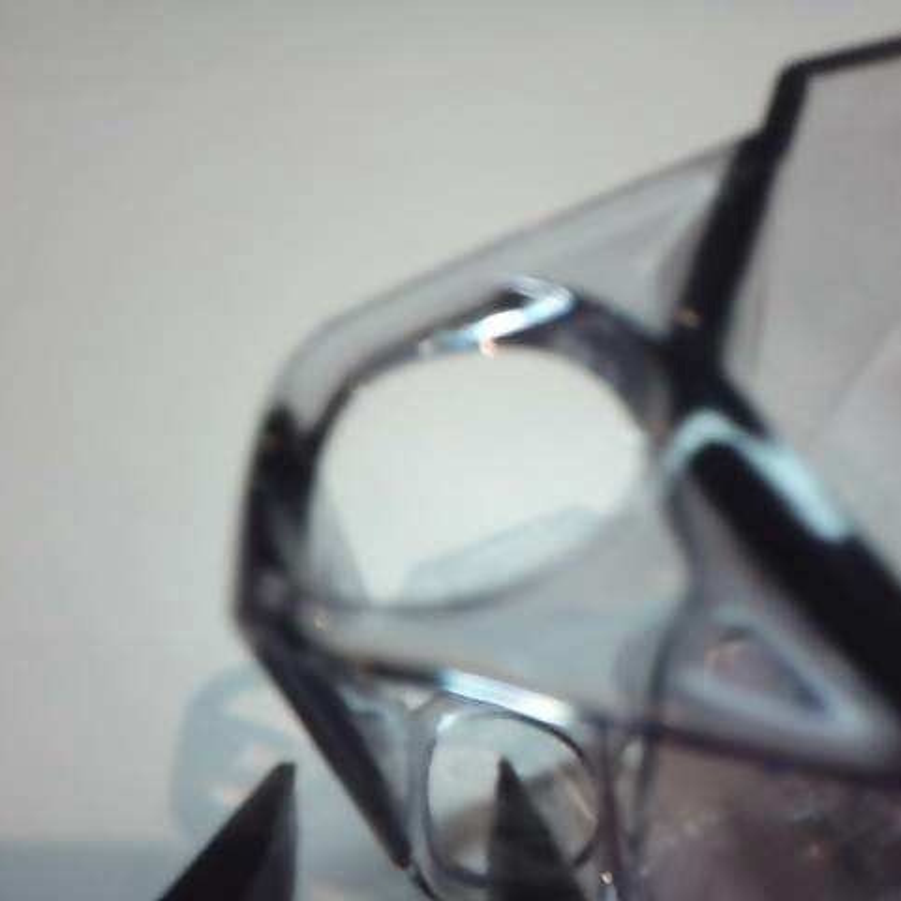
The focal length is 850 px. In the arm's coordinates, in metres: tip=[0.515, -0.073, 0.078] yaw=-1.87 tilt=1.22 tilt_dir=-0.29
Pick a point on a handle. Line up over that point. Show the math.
Handle: pixel (286, 565)
Where the gripper would land: (418, 886)
Offset right in the image: about -0.026 m
Offset up in the image: about 0.052 m
Image right, in the arm's axes = (cos(yaw), sin(yaw)) = (cos(-1.87), sin(-1.87)) = (-0.295, -0.956)
Image up, in the arm's axes = (-sin(yaw), cos(yaw)) = (0.956, -0.295)
Move = offset right * image right + offset up * image up = -0.026 * (-0.295, -0.956) + 0.052 * (0.956, -0.295) = (0.057, 0.010) m
Goal = tip + move = (0.515, -0.073) + (0.057, 0.010) = (0.572, -0.063) m
Length of the move = sqrt(0.057^2 + 0.010^2) = 0.058 m
Lined up already (within 0.02 m)? 0.058 >= 0.02, so no
